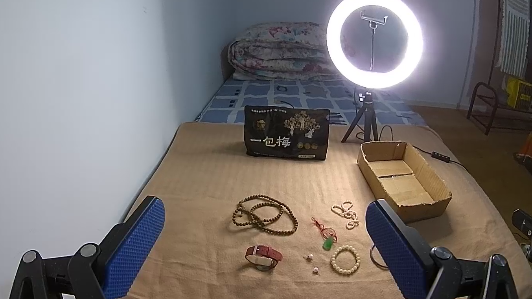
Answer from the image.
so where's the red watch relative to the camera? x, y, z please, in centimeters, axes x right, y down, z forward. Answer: (0.0, 20.6, 36.1)
